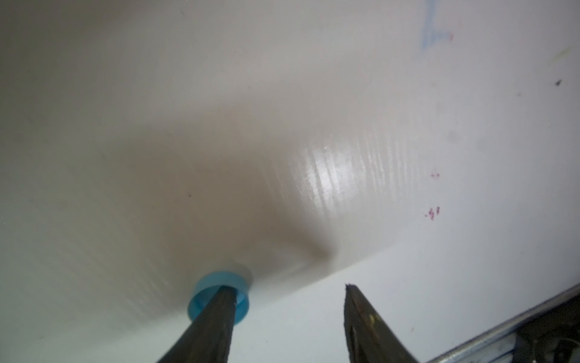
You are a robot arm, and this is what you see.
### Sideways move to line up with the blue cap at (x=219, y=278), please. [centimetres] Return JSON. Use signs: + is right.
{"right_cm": -3.1}

